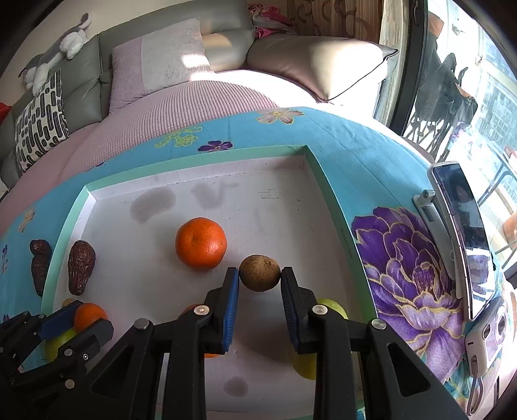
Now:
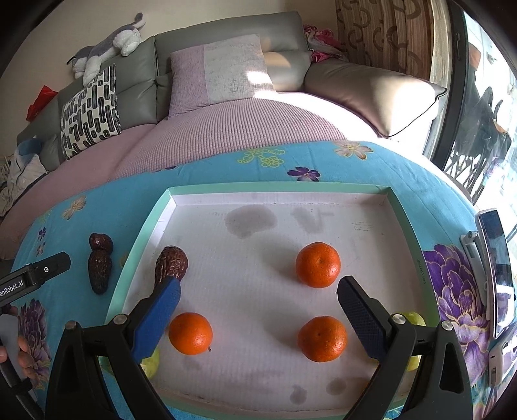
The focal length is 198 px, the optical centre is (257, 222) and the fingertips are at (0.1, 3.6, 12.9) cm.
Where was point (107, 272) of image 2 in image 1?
[45, 275]
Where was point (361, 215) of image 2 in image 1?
[273, 182]
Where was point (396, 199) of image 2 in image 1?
[314, 158]
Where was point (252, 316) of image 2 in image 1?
[143, 303]
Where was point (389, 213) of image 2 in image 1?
[309, 175]
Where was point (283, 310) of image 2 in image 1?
[170, 296]
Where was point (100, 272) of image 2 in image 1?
[39, 275]
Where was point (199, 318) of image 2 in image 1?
[91, 307]
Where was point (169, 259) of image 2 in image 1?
[75, 253]
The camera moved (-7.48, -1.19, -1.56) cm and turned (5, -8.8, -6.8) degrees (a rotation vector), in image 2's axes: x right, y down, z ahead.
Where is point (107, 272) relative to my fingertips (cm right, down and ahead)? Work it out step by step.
Match in image 1: (45, 275)
Lens distortion: too large to triangulate
Depth ≈ 18.8 cm
Right of the camera ≈ -18.5 cm
Down from the camera ≈ 6.2 cm
From the fingertips = (right, down, depth) − fingertips = (-18.5, 6.2, 18.8) − (0.1, 3.6, 12.9) = (-18.6, 2.6, 5.9) cm
Between the fingers? no
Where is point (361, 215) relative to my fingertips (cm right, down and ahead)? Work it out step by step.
Match in image 1: (273, 182)
Lens distortion: too large to triangulate
Depth ≈ 21.6 cm
Right of the camera ≈ 12.6 cm
Down from the camera ≈ -0.8 cm
From the fingertips = (right, down, depth) − fingertips = (12.6, -0.8, 21.6) − (0.1, 3.6, 12.9) = (12.5, -4.4, 8.7) cm
Between the fingers? no
